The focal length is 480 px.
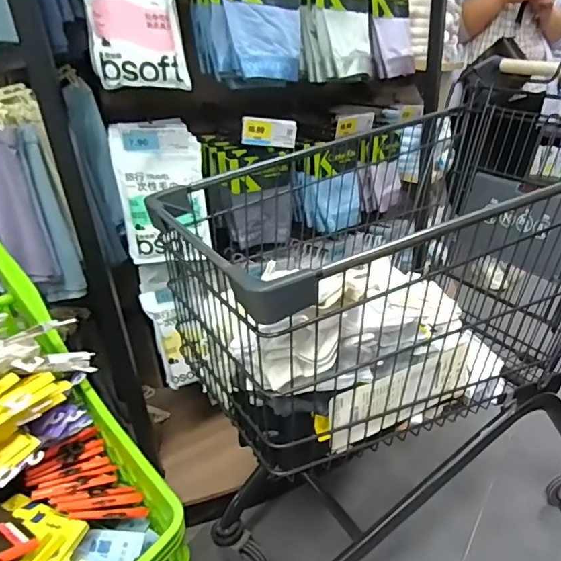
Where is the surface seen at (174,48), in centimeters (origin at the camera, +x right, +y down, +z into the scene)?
(-15.3, -36.6, 84.5)

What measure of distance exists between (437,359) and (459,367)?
2.16 inches

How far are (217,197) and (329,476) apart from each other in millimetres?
715

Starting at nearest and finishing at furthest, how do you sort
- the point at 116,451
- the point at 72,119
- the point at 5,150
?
the point at 116,451 → the point at 5,150 → the point at 72,119

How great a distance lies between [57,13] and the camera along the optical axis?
0.914 metres

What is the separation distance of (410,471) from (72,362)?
83.7 centimetres

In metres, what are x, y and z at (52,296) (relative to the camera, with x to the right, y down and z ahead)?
(-0.391, 0.038, 0.953)

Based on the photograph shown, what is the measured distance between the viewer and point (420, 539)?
3.459 ft

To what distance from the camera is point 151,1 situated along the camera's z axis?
2.684ft

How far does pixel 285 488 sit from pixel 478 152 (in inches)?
34.45

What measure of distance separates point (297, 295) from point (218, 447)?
33.47 inches

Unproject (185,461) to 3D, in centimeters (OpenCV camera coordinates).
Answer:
(-21.6, 44.8, 119.3)

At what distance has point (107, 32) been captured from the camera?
82.4 centimetres

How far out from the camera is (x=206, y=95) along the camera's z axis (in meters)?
1.187

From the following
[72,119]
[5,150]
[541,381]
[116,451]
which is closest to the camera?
[116,451]

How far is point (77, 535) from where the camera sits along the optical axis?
0.503 metres

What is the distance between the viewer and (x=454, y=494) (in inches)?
45.21

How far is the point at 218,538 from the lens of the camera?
985mm

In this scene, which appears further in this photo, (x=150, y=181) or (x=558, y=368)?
(x=150, y=181)

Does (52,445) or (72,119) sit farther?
(72,119)

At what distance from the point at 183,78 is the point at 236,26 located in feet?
0.423

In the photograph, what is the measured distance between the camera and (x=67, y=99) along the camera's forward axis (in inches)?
38.05

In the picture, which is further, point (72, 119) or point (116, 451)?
point (72, 119)
